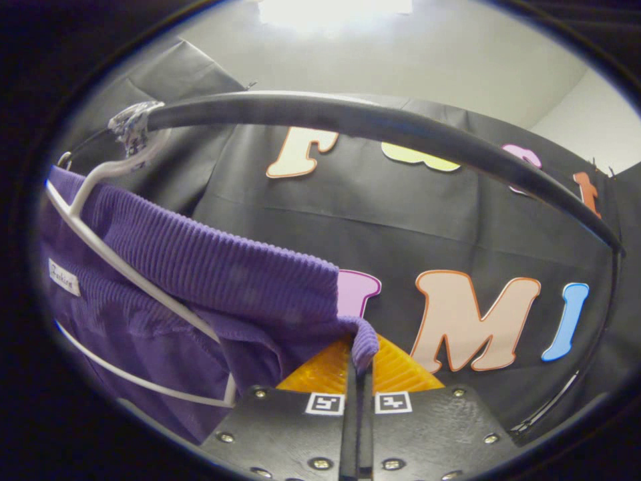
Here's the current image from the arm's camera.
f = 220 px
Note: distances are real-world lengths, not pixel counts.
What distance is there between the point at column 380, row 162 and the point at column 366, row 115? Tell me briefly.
About 20.0 in apart.
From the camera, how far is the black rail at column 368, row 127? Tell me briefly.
Maybe 2.7 in.
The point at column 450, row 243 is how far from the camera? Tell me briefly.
Estimated at 16.1 in.
